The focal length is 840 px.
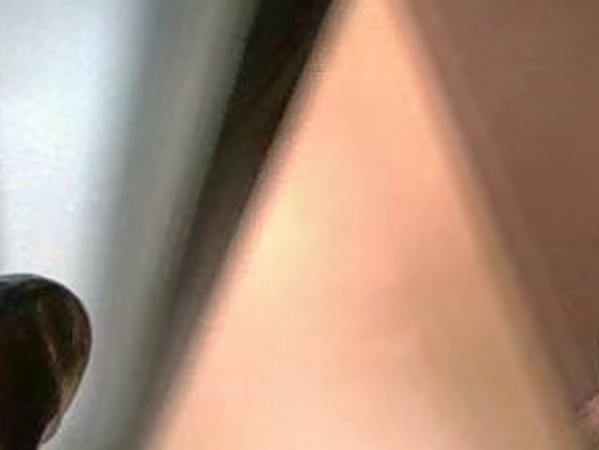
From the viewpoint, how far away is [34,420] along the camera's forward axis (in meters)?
0.091

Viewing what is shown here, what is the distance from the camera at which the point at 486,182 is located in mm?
1039

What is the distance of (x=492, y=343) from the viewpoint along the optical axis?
926mm

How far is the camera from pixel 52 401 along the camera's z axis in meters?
0.098

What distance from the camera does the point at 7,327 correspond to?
82mm

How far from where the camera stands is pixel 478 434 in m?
0.871

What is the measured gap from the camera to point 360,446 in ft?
2.743
